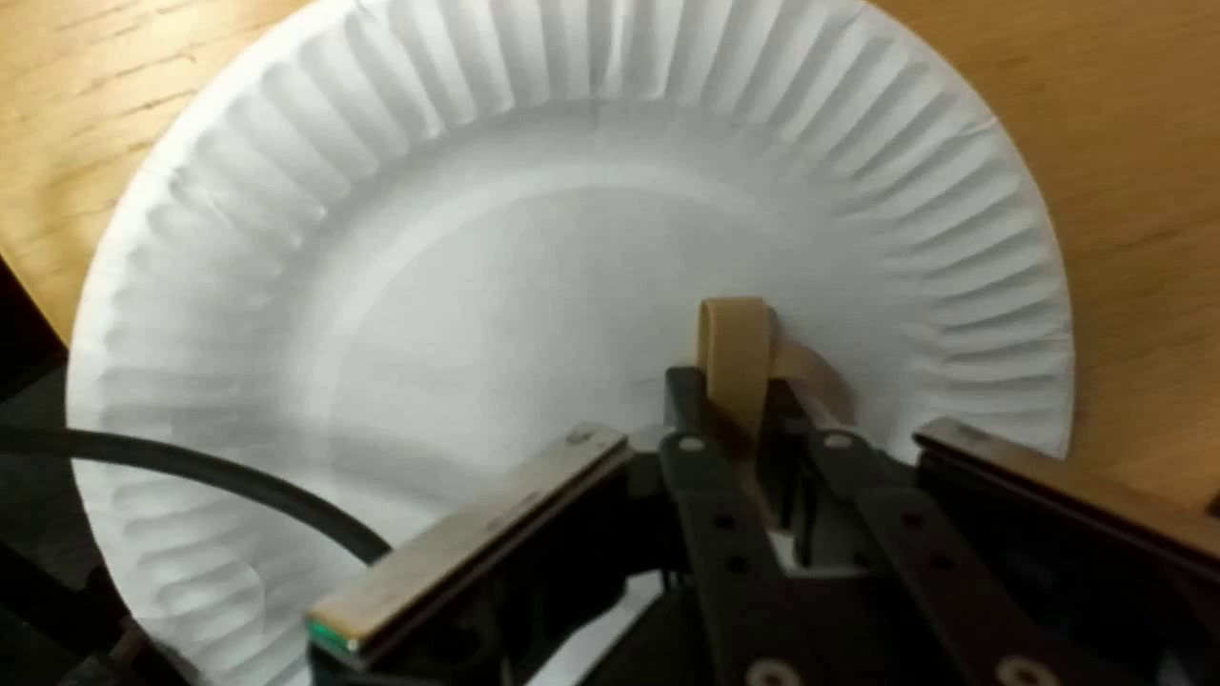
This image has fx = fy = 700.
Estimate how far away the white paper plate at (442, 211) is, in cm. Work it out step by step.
True size ≈ 20.6 cm
Edge pixels: (91, 270), (1061, 270)
Size in the image = 1061 − 91 = 970 px
Distance = focal length × true size ÷ size in the image = 700 × 20.6 ÷ 970 = 14.9 cm
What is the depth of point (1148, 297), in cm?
17.5
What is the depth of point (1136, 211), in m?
0.166
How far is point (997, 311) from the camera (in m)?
0.167
